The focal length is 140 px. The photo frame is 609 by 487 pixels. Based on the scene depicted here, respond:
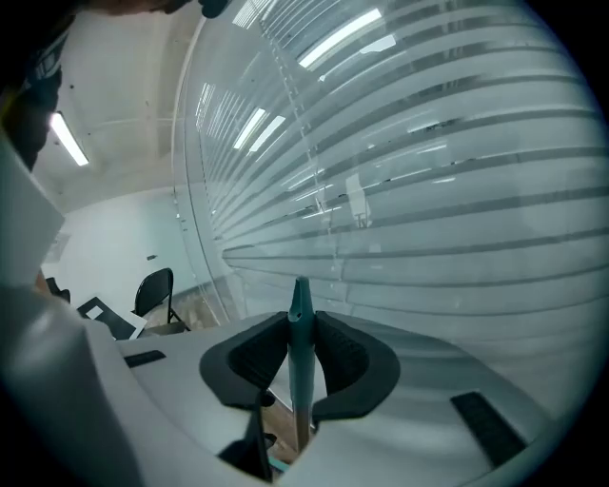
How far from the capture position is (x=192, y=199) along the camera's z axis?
1.506 ft

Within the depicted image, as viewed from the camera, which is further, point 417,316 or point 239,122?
point 239,122

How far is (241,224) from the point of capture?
0.870 ft

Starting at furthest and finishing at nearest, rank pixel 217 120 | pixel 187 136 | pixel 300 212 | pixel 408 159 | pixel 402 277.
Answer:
pixel 187 136 → pixel 217 120 → pixel 300 212 → pixel 402 277 → pixel 408 159

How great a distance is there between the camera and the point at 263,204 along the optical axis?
0.187 meters

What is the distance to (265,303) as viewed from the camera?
0.280 meters

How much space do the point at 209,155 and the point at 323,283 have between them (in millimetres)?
459

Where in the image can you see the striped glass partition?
[429, 189]

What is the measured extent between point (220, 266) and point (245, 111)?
20.11 inches

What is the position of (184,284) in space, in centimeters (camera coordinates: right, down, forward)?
(-276.2, 100.7, 266.5)

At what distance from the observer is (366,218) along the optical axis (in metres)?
0.098

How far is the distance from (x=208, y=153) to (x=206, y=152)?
0.029 m

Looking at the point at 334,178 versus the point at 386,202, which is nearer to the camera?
the point at 386,202

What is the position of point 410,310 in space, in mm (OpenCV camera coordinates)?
(81, 53, 88)

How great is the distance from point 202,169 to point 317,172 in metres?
0.544

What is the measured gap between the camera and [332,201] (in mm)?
113

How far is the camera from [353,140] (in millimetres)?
86

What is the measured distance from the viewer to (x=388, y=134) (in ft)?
0.230
